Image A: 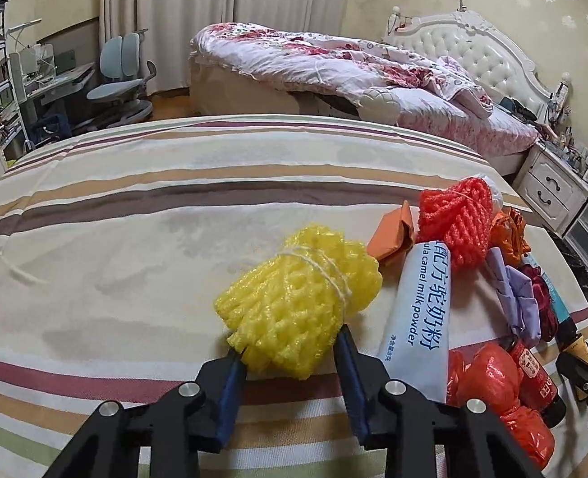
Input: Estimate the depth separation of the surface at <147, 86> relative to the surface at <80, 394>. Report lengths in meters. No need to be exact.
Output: 2.02
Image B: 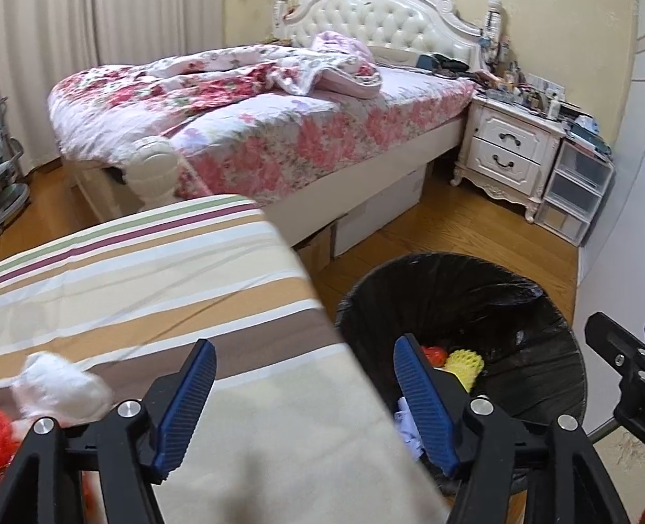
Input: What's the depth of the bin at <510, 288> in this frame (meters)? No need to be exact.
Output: 0.34
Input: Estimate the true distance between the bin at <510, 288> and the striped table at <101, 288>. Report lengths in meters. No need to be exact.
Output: 0.42
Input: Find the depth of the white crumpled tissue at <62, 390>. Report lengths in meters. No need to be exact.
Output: 0.11
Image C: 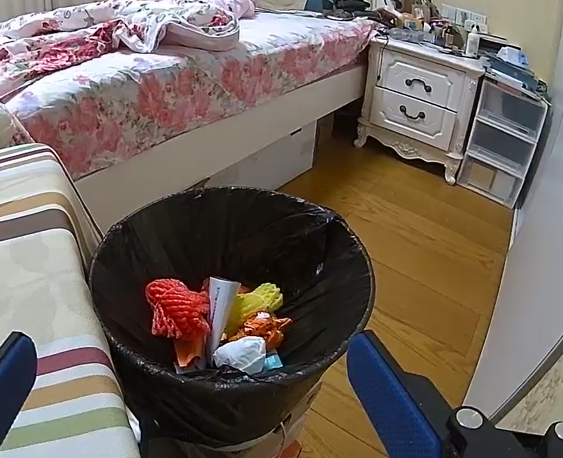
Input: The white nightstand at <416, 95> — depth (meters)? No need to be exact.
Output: 1.63
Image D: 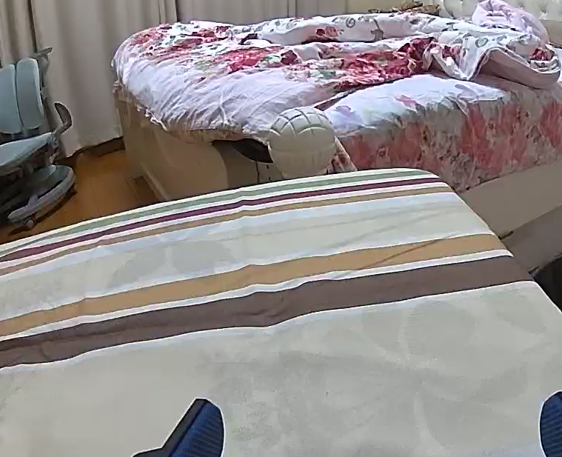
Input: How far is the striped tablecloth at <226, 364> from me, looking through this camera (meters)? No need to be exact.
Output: 0.23
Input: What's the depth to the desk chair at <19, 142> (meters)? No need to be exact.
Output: 2.09
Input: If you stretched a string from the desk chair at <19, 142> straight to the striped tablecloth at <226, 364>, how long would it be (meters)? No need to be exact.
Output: 2.37
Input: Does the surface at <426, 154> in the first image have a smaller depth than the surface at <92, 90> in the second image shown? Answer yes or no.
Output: Yes
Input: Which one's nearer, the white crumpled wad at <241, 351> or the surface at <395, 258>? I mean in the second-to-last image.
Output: white crumpled wad at <241, 351>
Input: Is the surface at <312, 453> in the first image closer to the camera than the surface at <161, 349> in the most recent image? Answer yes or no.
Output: Yes
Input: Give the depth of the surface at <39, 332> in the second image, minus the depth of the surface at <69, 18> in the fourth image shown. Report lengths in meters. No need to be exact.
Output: -2.16
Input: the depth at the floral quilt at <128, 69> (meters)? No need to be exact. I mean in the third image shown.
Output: 0.74
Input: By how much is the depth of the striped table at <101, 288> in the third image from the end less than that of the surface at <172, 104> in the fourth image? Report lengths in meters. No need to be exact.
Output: 0.76
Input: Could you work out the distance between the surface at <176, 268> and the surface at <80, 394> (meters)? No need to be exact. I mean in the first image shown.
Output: 0.09
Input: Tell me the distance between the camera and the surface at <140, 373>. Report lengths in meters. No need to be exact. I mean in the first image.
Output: 0.10
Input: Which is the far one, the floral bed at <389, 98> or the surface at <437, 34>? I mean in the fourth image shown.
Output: surface at <437, 34>
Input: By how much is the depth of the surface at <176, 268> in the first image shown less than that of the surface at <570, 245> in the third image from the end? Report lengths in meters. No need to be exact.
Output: 1.25
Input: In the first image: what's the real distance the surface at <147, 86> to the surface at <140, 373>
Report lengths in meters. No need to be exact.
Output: 2.87
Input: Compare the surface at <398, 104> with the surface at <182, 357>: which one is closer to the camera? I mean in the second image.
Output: surface at <182, 357>
